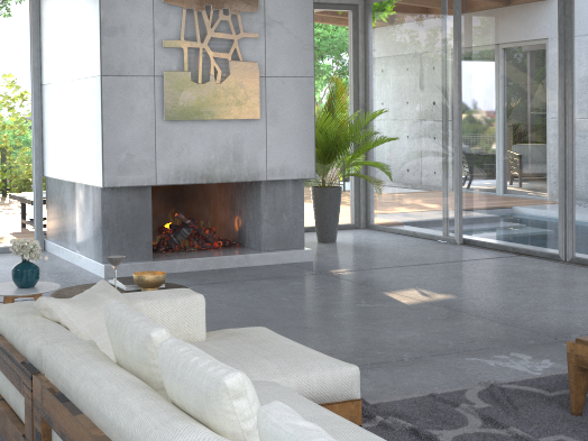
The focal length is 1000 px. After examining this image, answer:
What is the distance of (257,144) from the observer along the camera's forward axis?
897 cm

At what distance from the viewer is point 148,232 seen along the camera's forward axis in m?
8.70

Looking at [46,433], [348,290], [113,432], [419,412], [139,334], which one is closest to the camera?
[113,432]

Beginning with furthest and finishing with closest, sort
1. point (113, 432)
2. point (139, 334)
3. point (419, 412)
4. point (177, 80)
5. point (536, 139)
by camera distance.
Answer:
point (536, 139), point (177, 80), point (419, 412), point (139, 334), point (113, 432)

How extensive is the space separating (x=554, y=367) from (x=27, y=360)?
2.87 m

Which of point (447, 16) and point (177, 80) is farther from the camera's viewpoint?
point (447, 16)

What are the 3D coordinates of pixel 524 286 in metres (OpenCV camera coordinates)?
(1.79, 0.51, 7.87)

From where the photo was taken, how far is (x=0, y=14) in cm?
987

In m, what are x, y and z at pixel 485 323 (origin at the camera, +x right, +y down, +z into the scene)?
(1.22, 0.66, 6.49)

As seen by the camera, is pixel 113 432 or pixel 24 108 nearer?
pixel 113 432

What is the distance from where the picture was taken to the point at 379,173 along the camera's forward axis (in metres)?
11.7

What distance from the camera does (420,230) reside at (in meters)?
11.1

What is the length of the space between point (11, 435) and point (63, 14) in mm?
6016

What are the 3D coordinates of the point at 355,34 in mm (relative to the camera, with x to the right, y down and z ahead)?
(728, -2218, 11763)

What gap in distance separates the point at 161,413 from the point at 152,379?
49cm

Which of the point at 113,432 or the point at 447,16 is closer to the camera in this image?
the point at 113,432

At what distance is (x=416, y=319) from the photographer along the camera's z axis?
6647mm

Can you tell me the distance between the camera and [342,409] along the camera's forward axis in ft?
14.0

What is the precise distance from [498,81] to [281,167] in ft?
7.98

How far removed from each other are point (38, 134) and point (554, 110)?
5.11 meters

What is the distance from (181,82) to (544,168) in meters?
3.48

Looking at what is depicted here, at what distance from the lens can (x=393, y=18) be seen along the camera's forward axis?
36.9 feet

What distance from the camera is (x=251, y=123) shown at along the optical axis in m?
8.92
